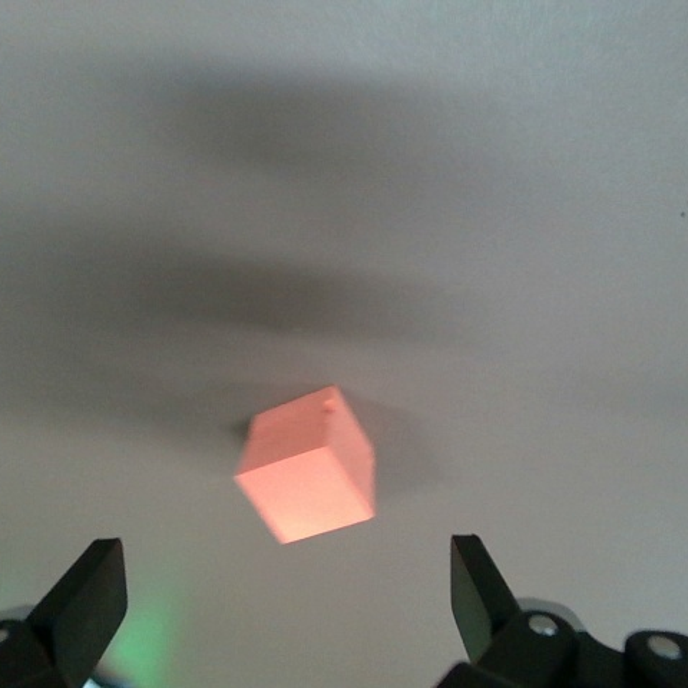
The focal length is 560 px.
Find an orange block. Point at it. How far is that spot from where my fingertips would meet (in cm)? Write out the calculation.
Where the fingertips would meet: at (289, 548), depth ≈ 16.4 cm
Orange block: at (304, 473), depth ≈ 31.5 cm
Ahead = object depth − fingertip depth = 31.5 − 16.4 = 15.1 cm
Right of the fingertips ≈ -0.1 cm
Down from the fingertips ≈ 1.3 cm
Straight-line distance = √(ahead² + right² + down²) = √(15.1² + (-0.1)² + 1.3²) = 15.2 cm
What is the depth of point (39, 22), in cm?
27.0
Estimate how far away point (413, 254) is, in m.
0.313
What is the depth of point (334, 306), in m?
0.333
